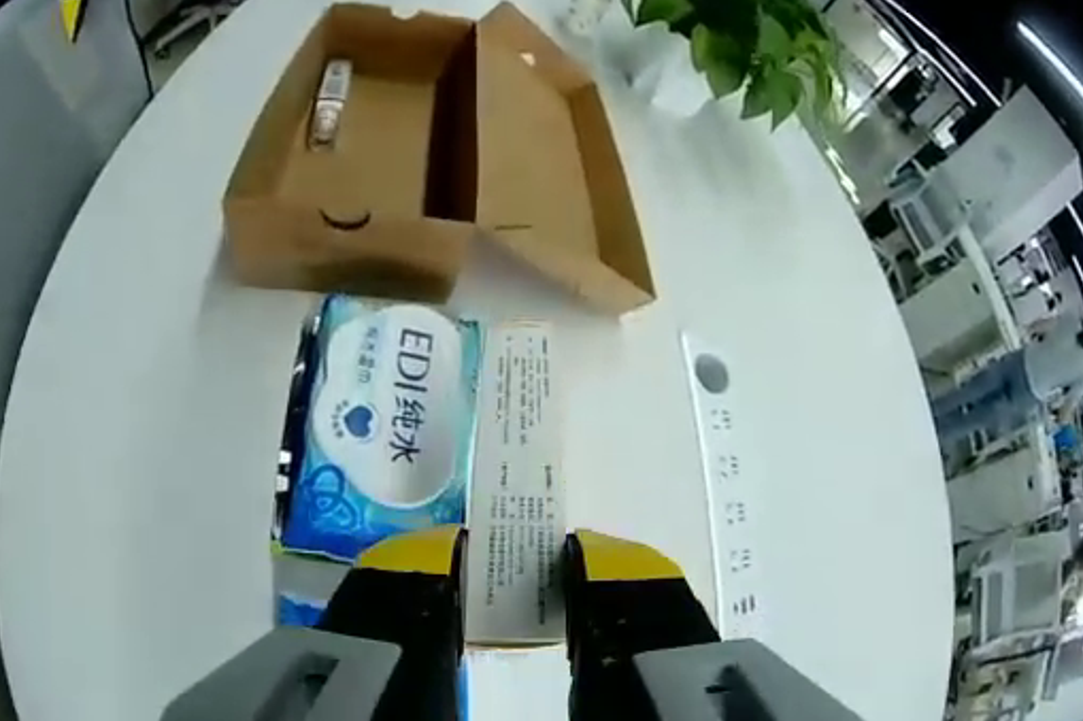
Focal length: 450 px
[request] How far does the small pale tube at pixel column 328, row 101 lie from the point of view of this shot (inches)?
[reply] 13.7
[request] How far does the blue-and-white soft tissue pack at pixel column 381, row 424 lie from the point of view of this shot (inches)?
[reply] 8.1
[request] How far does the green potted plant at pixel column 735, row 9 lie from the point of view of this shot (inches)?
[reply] 16.4
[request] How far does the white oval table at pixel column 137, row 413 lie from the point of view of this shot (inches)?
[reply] 8.3
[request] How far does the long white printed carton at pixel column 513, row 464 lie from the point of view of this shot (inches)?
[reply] 5.0
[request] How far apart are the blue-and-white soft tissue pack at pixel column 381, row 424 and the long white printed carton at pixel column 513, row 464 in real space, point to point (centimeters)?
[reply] 10.2
